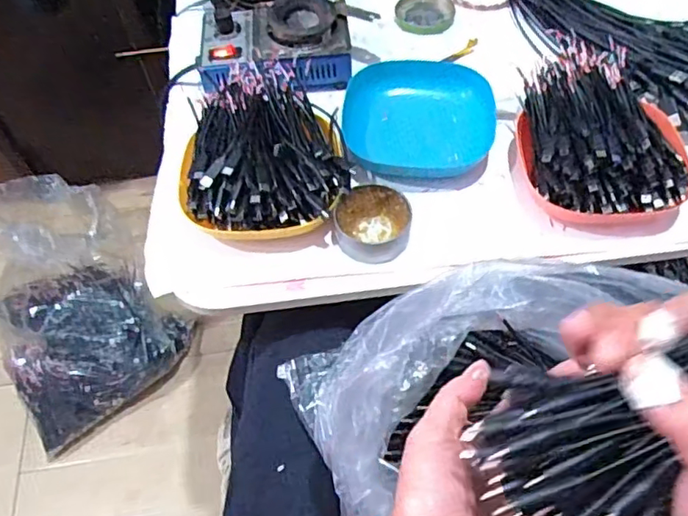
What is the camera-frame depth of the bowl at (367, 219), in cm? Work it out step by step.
Edge pixels: (332, 221), (411, 221)
Actual size across the view ≈ 6.6 cm
Size in the image = 411 − 332 = 79 px
Focal length ≈ 590 px
Depth = focal length × actual size ÷ size in the image = 590 × 6.6 ÷ 79 = 49.3 cm
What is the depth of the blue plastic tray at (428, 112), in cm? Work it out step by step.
Edge pixels: (341, 122), (496, 121)
Actual size across the view ≈ 14.7 cm
Size in the image = √((496 − 341)² + (122 − 121)²) = 155 px
Depth = focal length × actual size ÷ size in the image = 590 × 14.7 ÷ 155 = 56.0 cm
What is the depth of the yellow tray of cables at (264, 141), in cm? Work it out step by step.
Edge pixels: (266, 63), (266, 240)
Actual size across the view ≈ 15.4 cm
Size in the image = 240 − 63 = 177 px
Depth = focal length × actual size ÷ size in the image = 590 × 15.4 ÷ 177 = 51.3 cm
